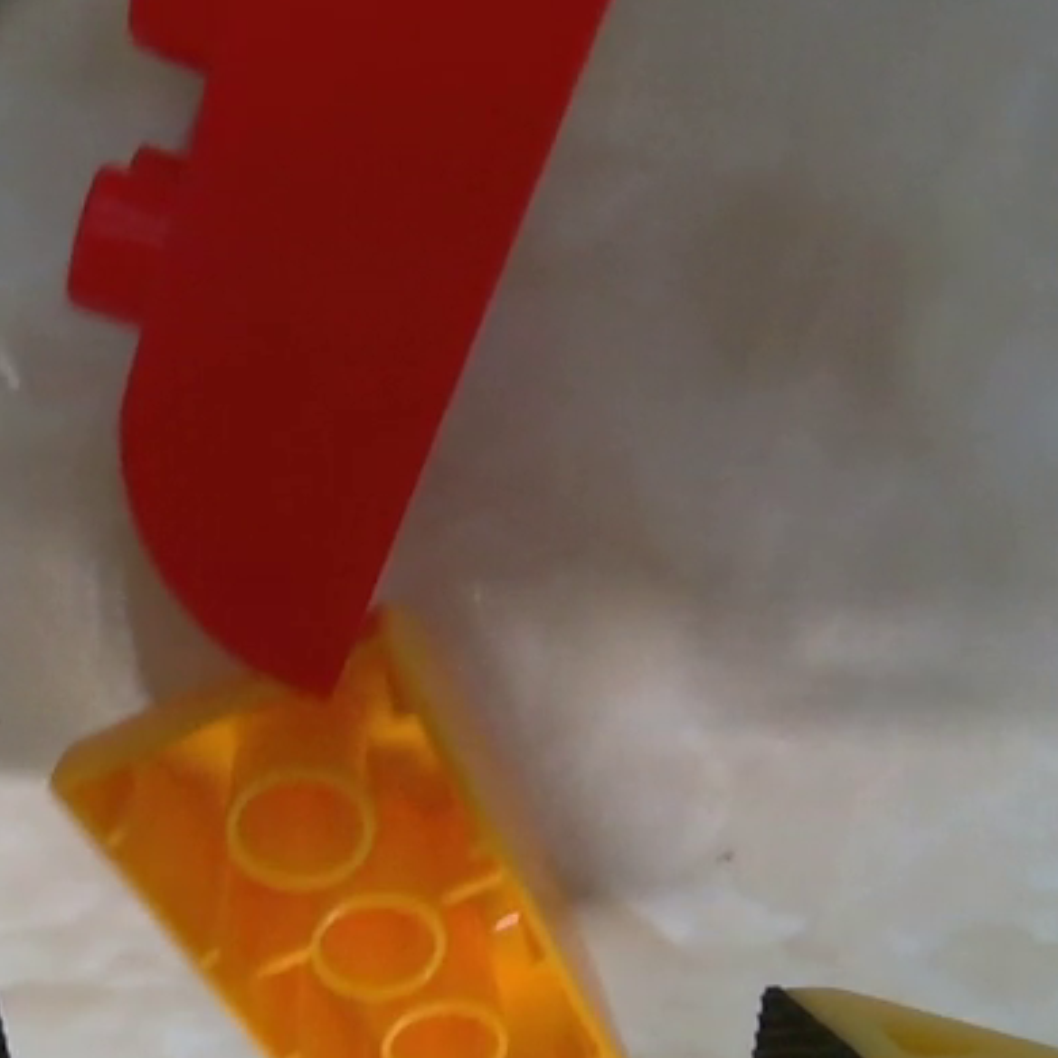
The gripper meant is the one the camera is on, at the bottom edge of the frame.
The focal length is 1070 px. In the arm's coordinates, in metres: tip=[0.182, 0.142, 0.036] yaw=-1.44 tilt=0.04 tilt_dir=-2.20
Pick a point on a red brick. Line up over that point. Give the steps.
Red brick: at (326, 278)
Where the gripper would land: (379, 947)
Gap right in the image: about -0.004 m
Gap up in the image: about 0.064 m
Image right, in the arm's axes = (cos(yaw), sin(yaw)) = (cos(-1.44), sin(-1.44)) = (0.130, -0.991)
Image up, in the arm's axes = (-sin(yaw), cos(yaw)) = (0.991, 0.130)
Move = gap right * image right + gap up * image up = -0.004 * (0.130, -0.991) + 0.064 * (0.991, 0.130) = (0.063, 0.012) m
New position = tip + move = (0.182, 0.142) + (0.063, 0.012) = (0.245, 0.154) m
Length of the move = sqrt(0.063^2 + 0.012^2) = 0.064 m
Already lined up (within 0.02 m)? 0.064 >= 0.02, so no
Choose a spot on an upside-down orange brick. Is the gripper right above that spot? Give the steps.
Upside-down orange brick: at (378, 956)
Where the gripper would land: (379, 947)
Gap right in the image: about 0.000 m
Gap up in the image: about -0.002 m
Image right, in the arm's axes = (cos(yaw), sin(yaw)) = (cos(-1.44), sin(-1.44)) = (0.130, -0.991)
Image up, in the arm's axes = (-sin(yaw), cos(yaw)) = (0.991, 0.130)
Move = gap right * image right + gap up * image up = 0.000 * (0.130, -0.991) + (-0.002) * (0.991, 0.130) = (-0.002, 0.000) m
New position = tip + move = (0.182, 0.142) + (-0.002, 0.000) = (0.180, 0.142) m
Length of the move = sqrt((-0.002)^2 + 0.000^2) = 0.002 m
Lined up (within 0.02 m)? 0.002 < 0.02, so yes
